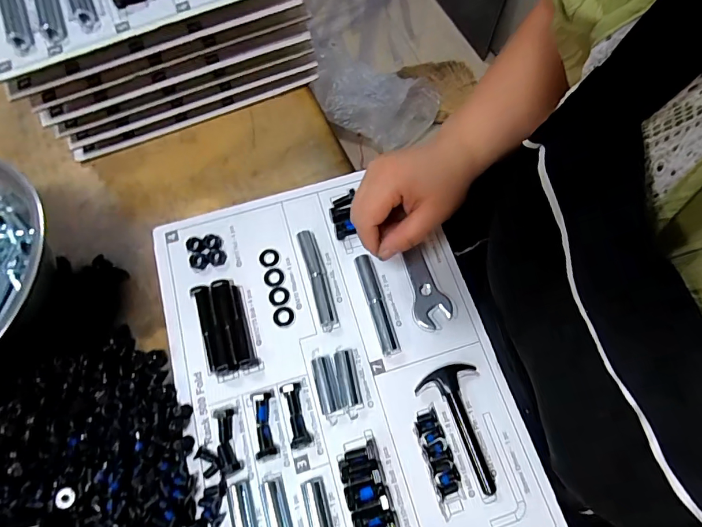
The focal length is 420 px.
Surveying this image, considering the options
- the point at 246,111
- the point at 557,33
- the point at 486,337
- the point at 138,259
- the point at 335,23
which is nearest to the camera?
the point at 557,33

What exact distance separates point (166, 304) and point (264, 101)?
25.7 centimetres

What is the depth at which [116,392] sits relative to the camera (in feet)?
1.209

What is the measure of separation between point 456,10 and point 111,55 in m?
1.232

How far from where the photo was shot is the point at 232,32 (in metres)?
0.422

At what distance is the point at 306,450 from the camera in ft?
1.183

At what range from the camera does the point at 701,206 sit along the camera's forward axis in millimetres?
188

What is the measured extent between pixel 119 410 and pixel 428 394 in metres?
0.255

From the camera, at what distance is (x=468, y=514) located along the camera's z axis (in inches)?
13.12

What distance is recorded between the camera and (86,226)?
45.8cm

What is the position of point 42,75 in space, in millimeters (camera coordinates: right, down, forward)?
(-274, -167, 396)

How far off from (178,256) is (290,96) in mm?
227

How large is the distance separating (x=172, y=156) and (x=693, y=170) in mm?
478

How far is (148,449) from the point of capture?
351mm

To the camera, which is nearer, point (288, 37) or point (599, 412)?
point (599, 412)

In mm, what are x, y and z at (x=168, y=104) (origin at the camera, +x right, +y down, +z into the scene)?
(-196, -171, 471)

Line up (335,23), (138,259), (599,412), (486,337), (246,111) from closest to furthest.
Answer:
1. (599,412)
2. (486,337)
3. (138,259)
4. (246,111)
5. (335,23)

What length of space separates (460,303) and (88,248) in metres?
0.378

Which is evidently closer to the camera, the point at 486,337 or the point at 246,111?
the point at 486,337

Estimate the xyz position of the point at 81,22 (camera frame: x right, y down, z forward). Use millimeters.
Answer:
(-239, -214, 393)

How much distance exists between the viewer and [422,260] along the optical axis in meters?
0.409

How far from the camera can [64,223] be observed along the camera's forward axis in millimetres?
458

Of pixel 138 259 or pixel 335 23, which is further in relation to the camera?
pixel 335 23
